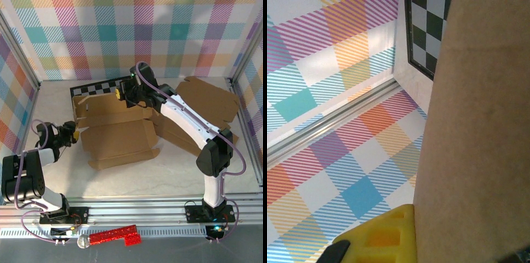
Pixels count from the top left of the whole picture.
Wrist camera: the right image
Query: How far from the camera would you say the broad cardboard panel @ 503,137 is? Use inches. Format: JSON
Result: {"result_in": 1.9}
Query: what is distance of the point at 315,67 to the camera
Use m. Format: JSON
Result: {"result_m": 0.497}
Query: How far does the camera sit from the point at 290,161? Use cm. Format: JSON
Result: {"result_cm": 64.1}
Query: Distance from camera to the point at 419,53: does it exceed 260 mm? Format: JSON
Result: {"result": true}
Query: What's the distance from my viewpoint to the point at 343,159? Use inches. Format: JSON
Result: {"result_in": 25.8}
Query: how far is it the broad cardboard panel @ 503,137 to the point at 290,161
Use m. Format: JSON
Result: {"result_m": 0.687}
